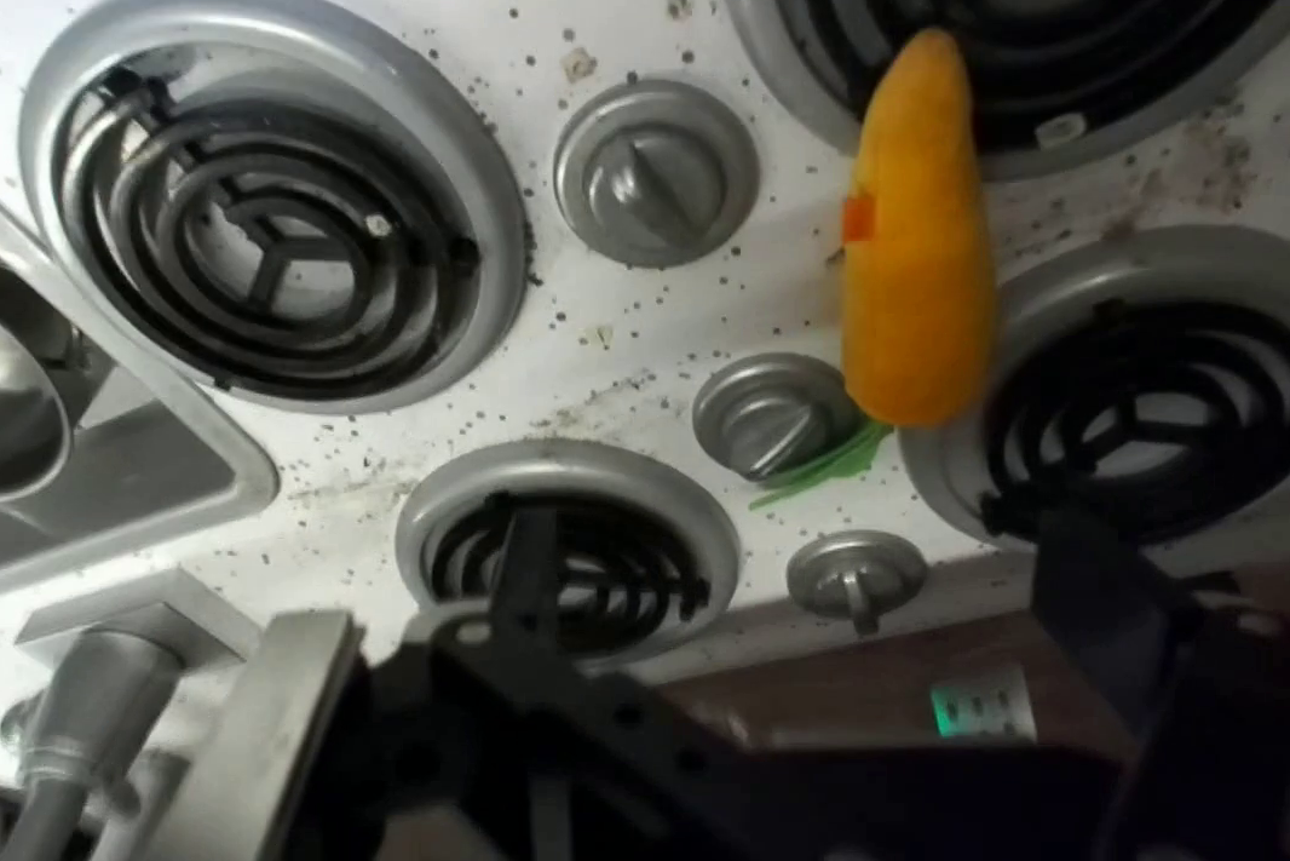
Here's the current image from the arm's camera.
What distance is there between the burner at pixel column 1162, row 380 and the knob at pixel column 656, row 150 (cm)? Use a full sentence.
Between the burner at pixel column 1162, row 380 and the knob at pixel column 656, row 150, the distance is 16 cm.

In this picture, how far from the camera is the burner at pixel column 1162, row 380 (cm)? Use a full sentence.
The burner at pixel column 1162, row 380 lies at roughly 26 cm from the camera.

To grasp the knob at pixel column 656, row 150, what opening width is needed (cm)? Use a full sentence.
The real-world width of the knob at pixel column 656, row 150 is close to 5 cm.

